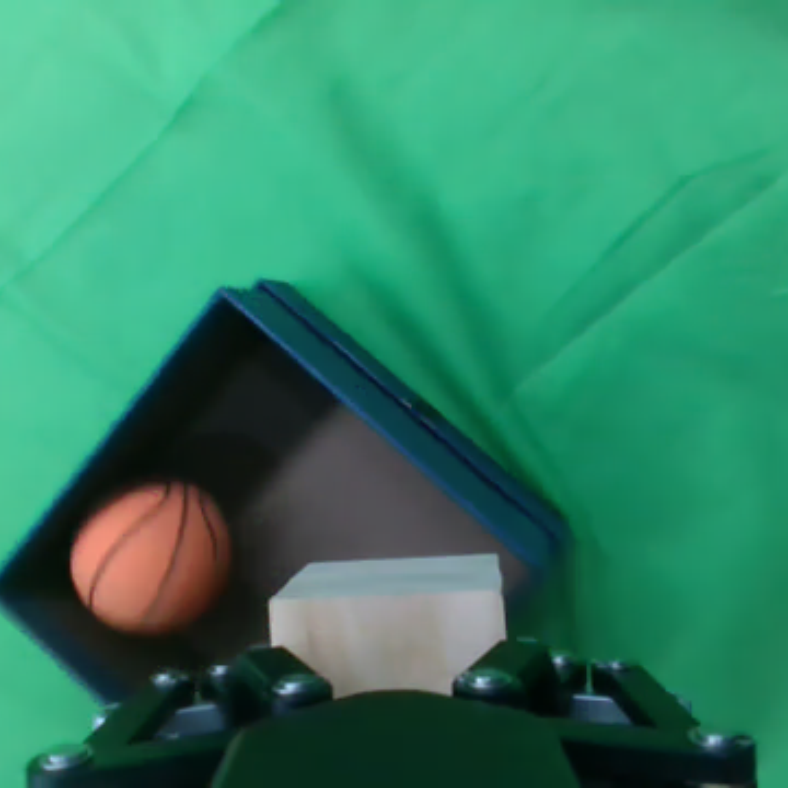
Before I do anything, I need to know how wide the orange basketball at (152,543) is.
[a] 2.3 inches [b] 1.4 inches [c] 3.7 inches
a
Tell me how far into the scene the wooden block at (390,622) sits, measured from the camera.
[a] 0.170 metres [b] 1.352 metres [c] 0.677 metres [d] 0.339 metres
a
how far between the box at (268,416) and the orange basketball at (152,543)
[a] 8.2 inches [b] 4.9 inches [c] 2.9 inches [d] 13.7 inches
c
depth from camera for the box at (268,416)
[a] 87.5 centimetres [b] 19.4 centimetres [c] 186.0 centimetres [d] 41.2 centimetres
d
